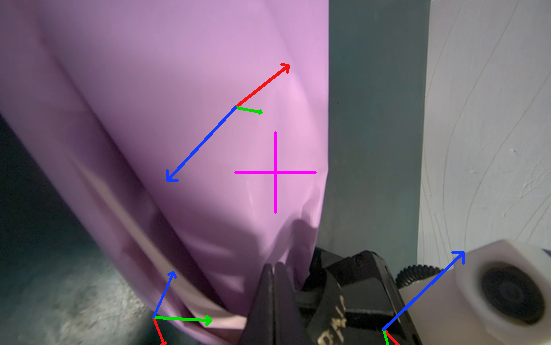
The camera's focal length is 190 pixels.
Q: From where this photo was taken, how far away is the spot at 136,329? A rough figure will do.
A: 12 cm.
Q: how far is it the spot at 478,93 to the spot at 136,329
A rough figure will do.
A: 72 cm.
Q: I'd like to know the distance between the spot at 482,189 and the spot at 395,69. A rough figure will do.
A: 37 cm.
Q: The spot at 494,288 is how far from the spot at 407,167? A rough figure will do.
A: 39 cm.
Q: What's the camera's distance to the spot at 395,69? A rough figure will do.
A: 35 cm.
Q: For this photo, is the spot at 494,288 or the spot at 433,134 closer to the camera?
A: The spot at 494,288.
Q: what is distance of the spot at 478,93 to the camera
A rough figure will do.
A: 46 cm.
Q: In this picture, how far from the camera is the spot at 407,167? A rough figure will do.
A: 44 cm.
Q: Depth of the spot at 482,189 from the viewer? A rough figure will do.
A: 47 cm.
